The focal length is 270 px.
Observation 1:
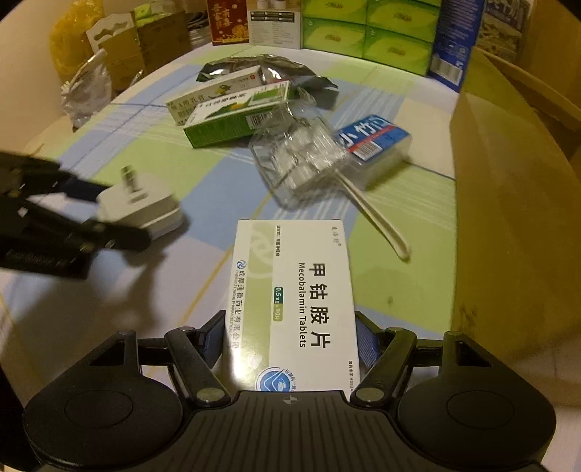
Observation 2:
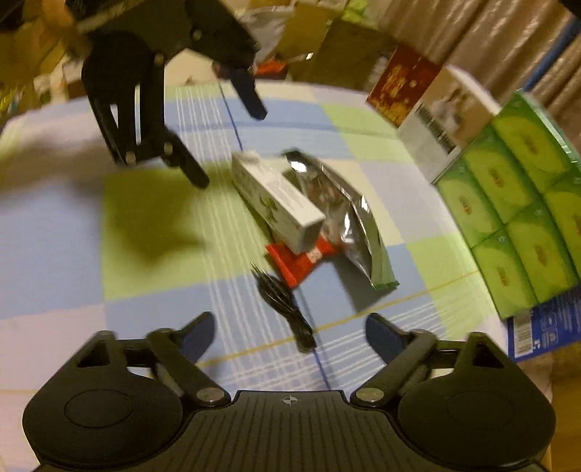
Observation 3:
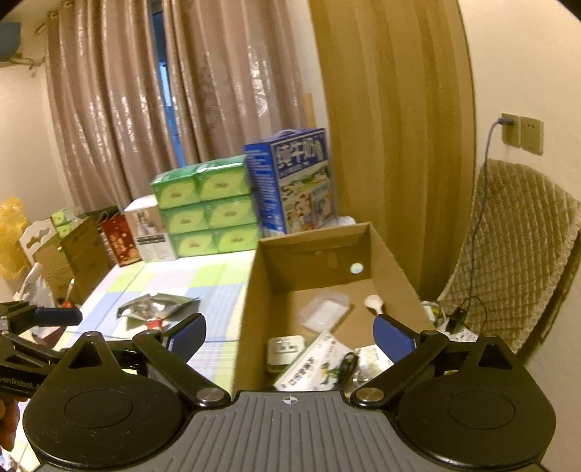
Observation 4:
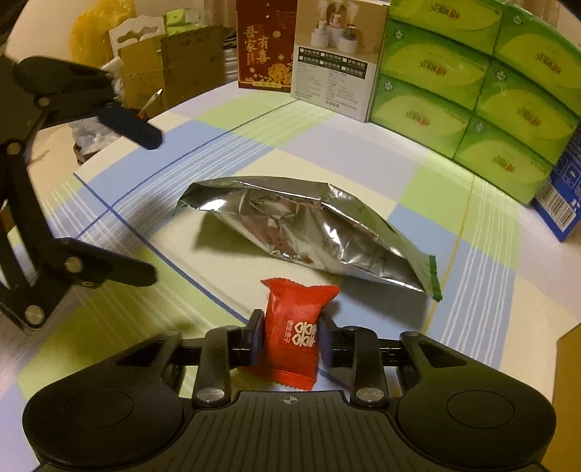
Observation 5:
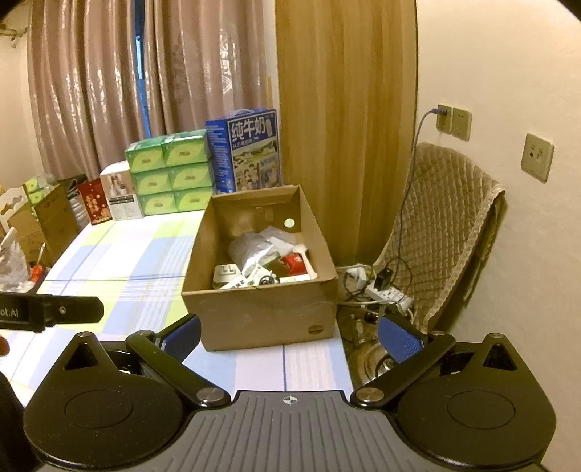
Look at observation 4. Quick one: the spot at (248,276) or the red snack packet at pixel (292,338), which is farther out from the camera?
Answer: the spot at (248,276)
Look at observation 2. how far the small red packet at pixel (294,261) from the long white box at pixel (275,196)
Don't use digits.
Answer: six centimetres
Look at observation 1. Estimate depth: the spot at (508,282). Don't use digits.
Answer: ten centimetres
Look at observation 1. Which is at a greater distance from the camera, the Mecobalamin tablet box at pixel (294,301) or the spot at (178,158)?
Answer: the spot at (178,158)
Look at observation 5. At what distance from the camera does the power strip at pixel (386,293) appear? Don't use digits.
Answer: eighty-four centimetres
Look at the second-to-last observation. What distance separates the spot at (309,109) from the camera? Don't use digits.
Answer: thirty-six centimetres
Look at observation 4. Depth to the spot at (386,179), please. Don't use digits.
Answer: twenty-seven centimetres
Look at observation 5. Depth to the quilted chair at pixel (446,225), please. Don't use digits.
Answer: sixty-nine centimetres
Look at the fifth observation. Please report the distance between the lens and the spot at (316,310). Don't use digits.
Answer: thirty-eight centimetres
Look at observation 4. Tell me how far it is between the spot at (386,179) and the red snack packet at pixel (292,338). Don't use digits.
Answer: twenty-one centimetres
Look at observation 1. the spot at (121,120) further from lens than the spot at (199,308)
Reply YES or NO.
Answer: YES
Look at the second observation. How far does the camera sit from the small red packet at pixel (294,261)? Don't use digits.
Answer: twenty-five centimetres
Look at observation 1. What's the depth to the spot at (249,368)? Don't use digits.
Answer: eleven centimetres
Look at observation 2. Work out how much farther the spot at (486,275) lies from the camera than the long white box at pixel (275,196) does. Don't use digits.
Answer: twelve centimetres
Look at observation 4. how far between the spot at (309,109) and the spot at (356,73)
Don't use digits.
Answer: nine centimetres
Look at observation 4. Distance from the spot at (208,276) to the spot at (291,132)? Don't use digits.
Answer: twenty-two centimetres
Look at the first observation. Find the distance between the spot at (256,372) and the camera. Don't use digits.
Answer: eleven centimetres
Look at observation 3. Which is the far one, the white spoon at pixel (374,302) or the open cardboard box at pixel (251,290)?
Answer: the white spoon
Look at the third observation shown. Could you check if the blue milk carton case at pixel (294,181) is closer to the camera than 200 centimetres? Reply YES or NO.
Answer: YES
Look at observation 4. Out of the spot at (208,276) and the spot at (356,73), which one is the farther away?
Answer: the spot at (356,73)
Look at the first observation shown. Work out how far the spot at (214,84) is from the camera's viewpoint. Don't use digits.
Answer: twenty-six centimetres
